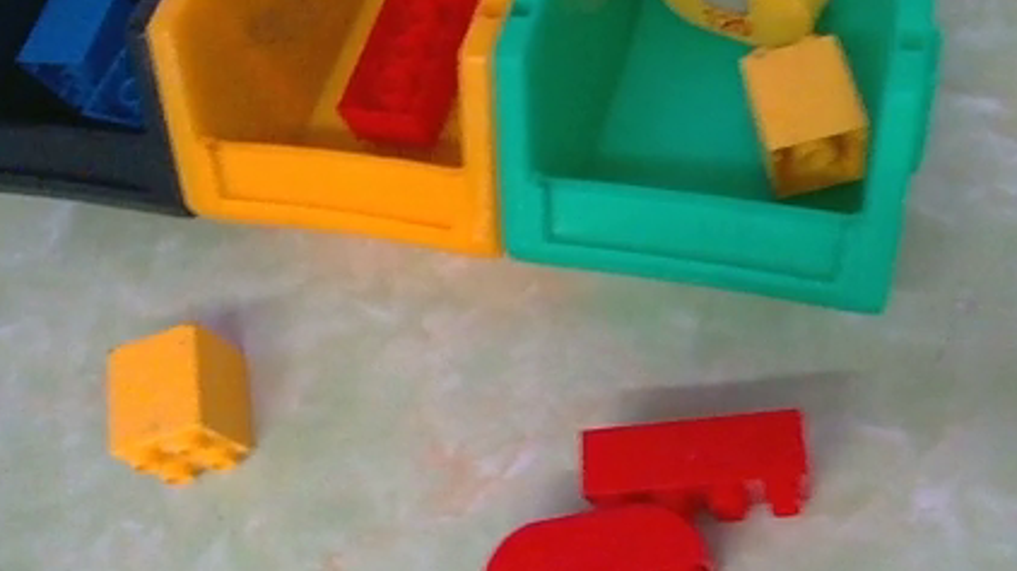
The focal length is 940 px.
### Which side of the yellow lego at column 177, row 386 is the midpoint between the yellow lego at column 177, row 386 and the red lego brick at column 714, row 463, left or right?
right

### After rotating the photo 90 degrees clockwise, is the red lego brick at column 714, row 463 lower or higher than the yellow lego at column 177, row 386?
lower

